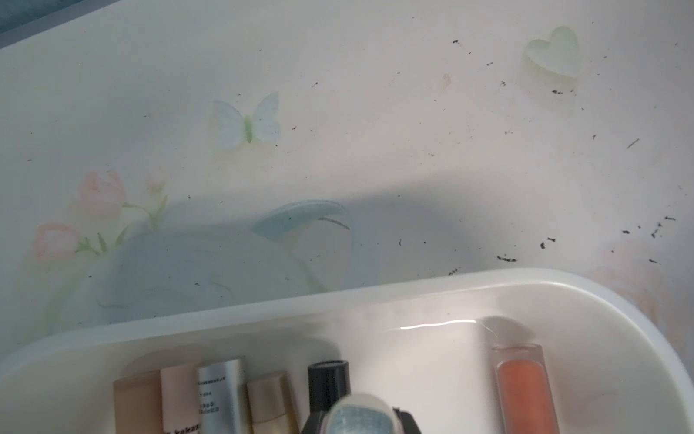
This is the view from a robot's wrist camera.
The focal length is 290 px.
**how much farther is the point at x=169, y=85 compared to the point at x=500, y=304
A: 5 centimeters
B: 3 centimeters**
A: 5 centimeters

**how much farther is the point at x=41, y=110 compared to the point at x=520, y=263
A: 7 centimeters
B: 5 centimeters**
B: 5 centimeters

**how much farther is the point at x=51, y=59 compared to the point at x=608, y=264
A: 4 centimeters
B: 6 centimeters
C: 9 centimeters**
B: 6 centimeters

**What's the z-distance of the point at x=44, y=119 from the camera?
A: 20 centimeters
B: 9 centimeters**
A: 20 centimeters

